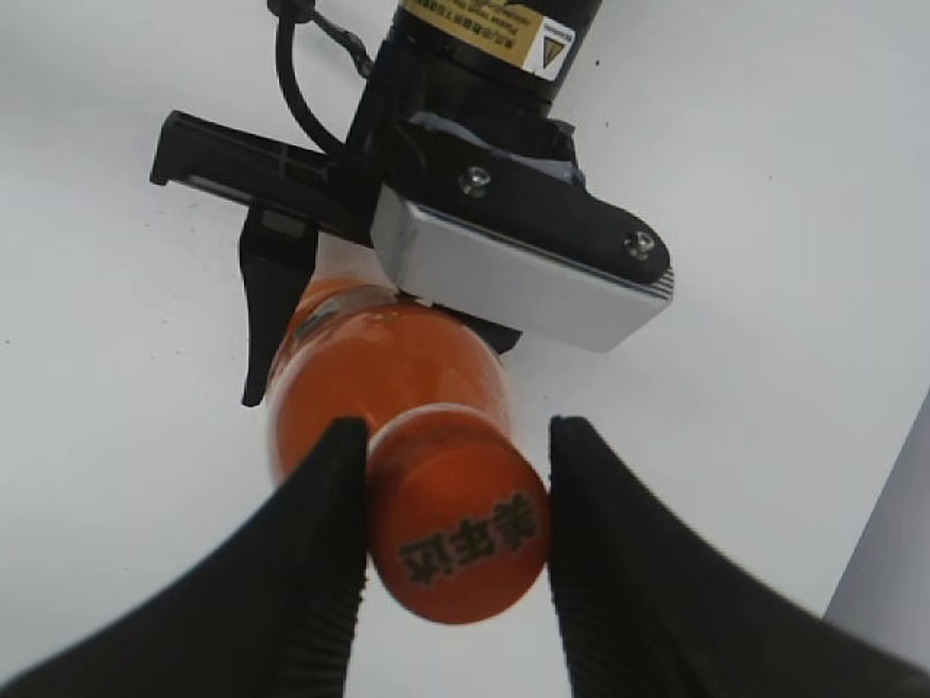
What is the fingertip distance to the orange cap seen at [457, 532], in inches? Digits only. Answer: 0.6
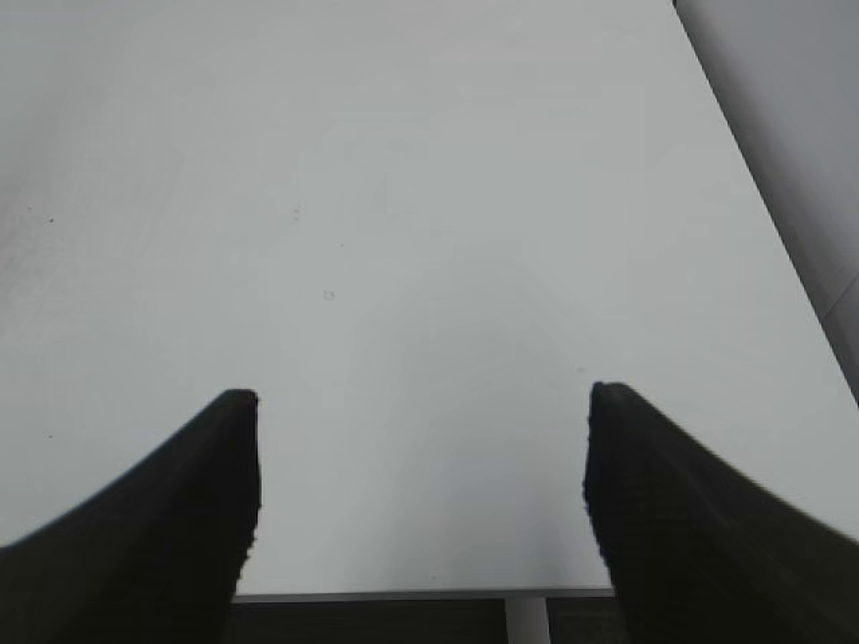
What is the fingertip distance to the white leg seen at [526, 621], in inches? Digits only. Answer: 11.2
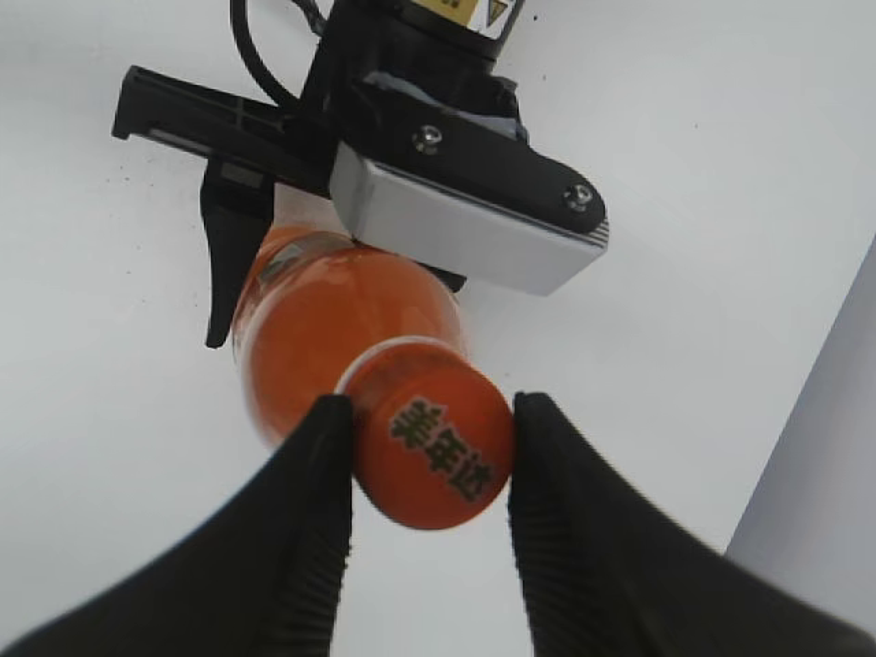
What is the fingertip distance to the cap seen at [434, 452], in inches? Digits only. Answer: 0.5
